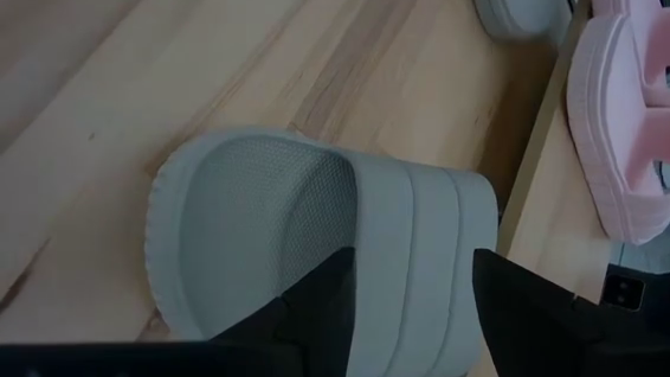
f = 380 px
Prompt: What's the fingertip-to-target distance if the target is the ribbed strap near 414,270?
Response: The straight-line distance between the gripper tips and the ribbed strap near 414,270 is 4.0 cm.

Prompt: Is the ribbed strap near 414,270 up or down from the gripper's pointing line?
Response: For pointing at the ribbed strap near 414,270, the required vertical shift in the tool frame is down.

